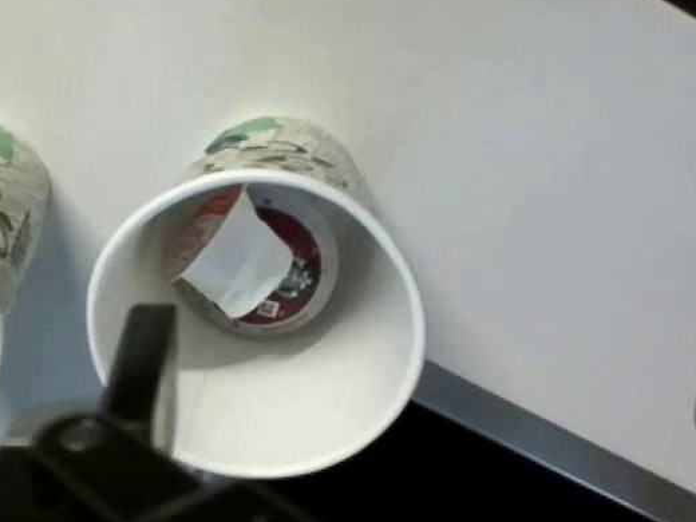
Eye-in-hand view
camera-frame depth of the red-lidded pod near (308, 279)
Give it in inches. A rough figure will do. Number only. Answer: 12
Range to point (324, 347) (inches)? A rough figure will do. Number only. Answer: 12
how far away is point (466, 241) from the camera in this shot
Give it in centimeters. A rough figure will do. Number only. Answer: 36
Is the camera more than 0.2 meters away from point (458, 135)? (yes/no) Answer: Yes
